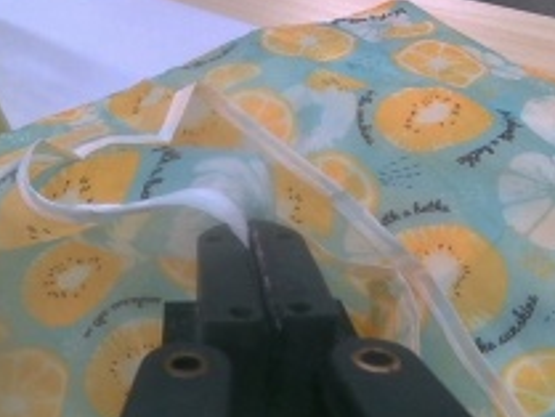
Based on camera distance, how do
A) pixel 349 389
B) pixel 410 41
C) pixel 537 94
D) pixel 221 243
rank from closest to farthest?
pixel 349 389, pixel 221 243, pixel 537 94, pixel 410 41

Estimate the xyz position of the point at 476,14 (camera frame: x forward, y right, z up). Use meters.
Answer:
(0.361, 0.114, 0.112)

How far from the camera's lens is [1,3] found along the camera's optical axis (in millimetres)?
421

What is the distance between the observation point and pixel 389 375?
0.070 meters

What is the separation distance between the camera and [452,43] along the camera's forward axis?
32.3 cm

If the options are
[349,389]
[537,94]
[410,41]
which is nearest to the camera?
[349,389]

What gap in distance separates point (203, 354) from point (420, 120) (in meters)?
0.208

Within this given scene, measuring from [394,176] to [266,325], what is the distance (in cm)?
17.4

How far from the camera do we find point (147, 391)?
63mm

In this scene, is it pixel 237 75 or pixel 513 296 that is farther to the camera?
pixel 237 75

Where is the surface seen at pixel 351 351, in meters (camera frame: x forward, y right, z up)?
(0.074, 0.009, -0.018)

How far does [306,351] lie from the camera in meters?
0.080

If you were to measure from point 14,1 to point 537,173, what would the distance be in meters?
0.378

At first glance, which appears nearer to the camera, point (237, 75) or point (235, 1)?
point (237, 75)

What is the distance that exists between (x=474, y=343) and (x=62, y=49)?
30.5cm

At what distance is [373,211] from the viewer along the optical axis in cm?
23.5

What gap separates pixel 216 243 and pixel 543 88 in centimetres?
21.7

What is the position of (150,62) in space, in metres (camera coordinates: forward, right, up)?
(0.342, -0.077, 0.087)

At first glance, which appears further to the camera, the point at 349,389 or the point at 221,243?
the point at 221,243

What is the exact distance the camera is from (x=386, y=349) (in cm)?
7.5

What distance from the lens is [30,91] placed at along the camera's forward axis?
34.0 centimetres

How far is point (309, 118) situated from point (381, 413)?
8.66 inches

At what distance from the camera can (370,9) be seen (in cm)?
37.1
